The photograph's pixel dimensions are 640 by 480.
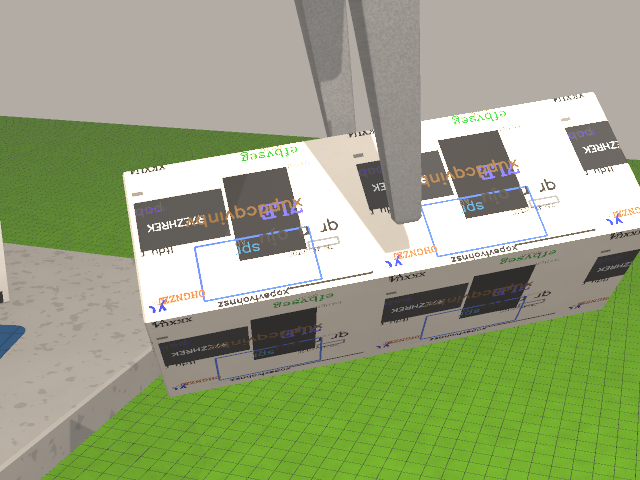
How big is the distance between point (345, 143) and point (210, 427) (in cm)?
181.1

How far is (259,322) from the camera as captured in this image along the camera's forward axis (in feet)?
1.18

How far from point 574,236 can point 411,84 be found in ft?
0.32

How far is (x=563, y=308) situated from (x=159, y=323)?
0.19 meters

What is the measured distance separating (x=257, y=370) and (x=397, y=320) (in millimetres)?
65

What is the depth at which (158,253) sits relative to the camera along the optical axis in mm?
354

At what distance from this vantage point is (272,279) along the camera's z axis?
1.145 ft

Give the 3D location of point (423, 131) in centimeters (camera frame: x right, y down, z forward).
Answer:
(4.4, -4.6, 38.6)

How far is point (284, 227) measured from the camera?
14.21 inches

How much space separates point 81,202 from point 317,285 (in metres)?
3.74

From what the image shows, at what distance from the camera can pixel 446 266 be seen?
0.35m

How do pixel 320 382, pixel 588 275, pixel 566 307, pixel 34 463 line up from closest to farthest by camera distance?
pixel 588 275 → pixel 566 307 → pixel 34 463 → pixel 320 382

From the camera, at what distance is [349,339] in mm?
394

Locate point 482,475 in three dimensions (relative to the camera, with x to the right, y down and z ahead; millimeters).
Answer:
(340, 493, 1918)

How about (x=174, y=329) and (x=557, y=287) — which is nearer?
(x=174, y=329)

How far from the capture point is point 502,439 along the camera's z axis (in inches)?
80.97

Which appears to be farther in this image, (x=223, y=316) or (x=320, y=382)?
(x=320, y=382)

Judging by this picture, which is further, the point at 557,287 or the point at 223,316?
the point at 557,287

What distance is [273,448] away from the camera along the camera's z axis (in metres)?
2.02

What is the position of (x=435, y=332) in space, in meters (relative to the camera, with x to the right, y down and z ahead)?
(0.052, 0.041, 0.410)

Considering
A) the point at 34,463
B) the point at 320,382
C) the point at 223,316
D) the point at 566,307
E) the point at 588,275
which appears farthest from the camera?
the point at 320,382

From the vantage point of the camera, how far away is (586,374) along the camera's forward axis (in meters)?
2.36

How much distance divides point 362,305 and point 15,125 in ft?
18.40
